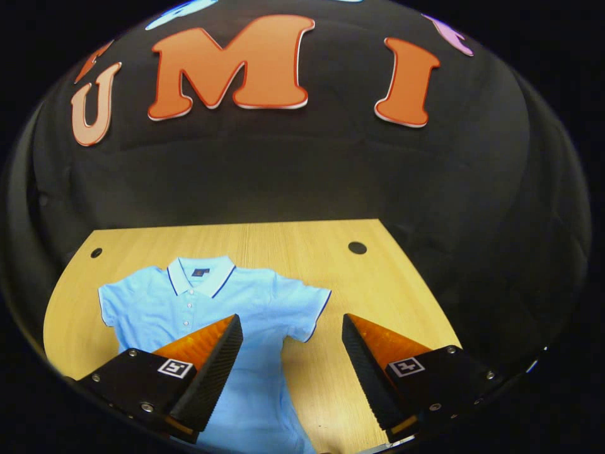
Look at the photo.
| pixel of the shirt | column 200, row 302 |
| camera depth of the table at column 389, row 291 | 39.3 cm |
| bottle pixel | no bottle in view |
